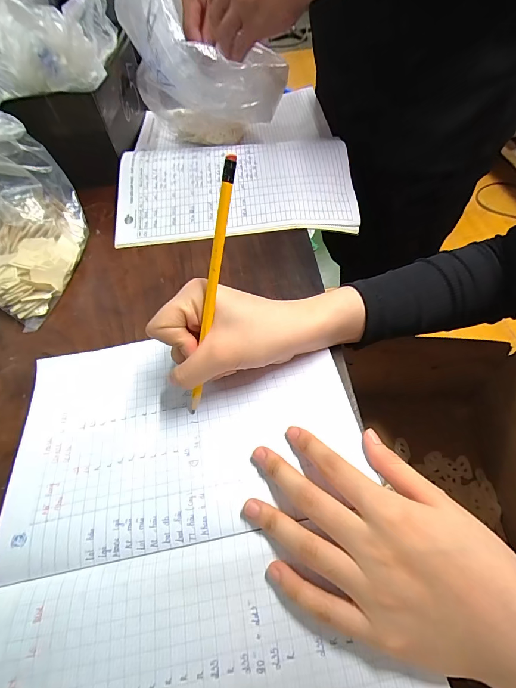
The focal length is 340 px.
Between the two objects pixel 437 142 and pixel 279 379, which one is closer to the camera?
pixel 279 379

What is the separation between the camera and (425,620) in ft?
0.56

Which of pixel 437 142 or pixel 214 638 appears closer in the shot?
pixel 214 638

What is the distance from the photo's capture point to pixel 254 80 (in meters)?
0.42

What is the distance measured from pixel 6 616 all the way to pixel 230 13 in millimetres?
561

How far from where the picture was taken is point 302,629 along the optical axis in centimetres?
19.1

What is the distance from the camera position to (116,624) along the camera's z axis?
0.629 feet

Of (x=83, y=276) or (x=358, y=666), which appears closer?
(x=358, y=666)

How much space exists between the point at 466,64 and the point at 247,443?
1.583 ft

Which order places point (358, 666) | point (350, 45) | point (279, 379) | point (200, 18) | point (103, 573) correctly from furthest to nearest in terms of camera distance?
1. point (200, 18)
2. point (350, 45)
3. point (279, 379)
4. point (103, 573)
5. point (358, 666)

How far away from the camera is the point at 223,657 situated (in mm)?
184

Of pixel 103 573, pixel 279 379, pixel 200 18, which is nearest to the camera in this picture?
pixel 103 573

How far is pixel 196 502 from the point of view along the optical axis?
0.23 metres

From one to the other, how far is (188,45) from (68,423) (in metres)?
0.41

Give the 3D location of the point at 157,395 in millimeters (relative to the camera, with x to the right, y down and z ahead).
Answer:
(-82, 42, 281)

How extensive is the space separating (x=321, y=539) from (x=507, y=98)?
0.54m

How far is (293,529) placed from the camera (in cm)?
20.5

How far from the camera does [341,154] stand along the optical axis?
45.0cm

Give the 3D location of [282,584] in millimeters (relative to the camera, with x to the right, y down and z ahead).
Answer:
(14, 136, 195)

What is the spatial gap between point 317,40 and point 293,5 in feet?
0.25

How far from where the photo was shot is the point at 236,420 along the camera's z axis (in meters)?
0.26

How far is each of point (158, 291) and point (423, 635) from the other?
339 mm

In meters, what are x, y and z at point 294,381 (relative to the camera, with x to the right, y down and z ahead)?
(0.029, 0.030, 0.277)
